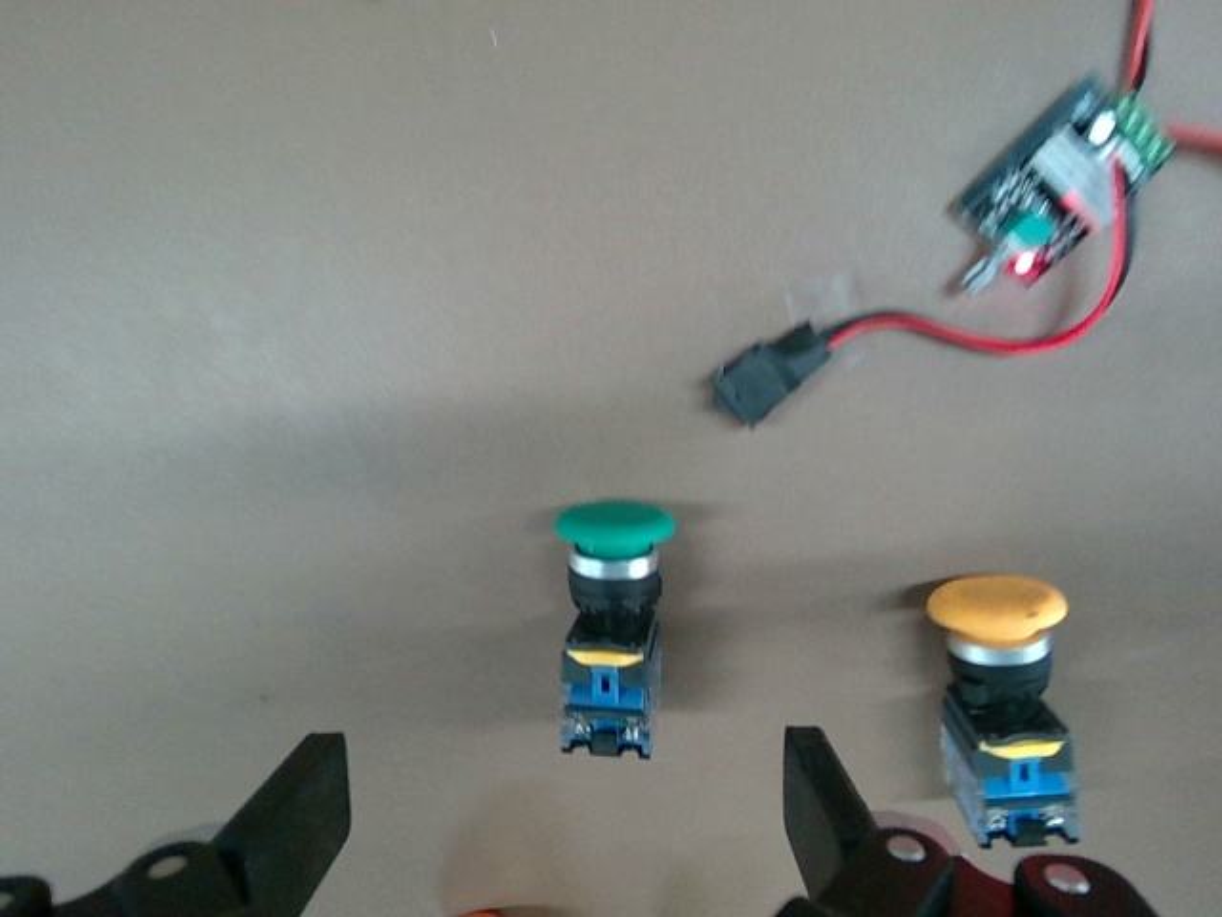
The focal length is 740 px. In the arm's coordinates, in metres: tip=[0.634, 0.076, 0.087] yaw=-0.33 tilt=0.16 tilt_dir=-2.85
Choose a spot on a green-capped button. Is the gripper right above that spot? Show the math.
Green-capped button: at (608, 530)
Going straight down, the gripper lands at: (613, 622)
Offset right in the picture ≈ -0.001 m
Offset up in the picture ≈ 0.029 m
Picture right, in the arm's axes = (cos(yaw), sin(yaw)) = (cos(-0.33), sin(-0.33)) = (0.946, -0.324)
Picture up, in the arm's axes = (-sin(yaw), cos(yaw)) = (0.324, 0.946)
Move = offset right × picture right + offset up × picture up = -0.001 × (0.946, -0.324) + 0.029 × (0.324, 0.946) = (0.008, 0.028) m
Target = tip + move = (0.634, 0.076) + (0.008, 0.028) = (0.642, 0.104) m
Distance to move = √(0.008² + 0.028²) = 0.029 m
Lined up (within 0.02 m)? 0.029 ≥ 0.02, so no
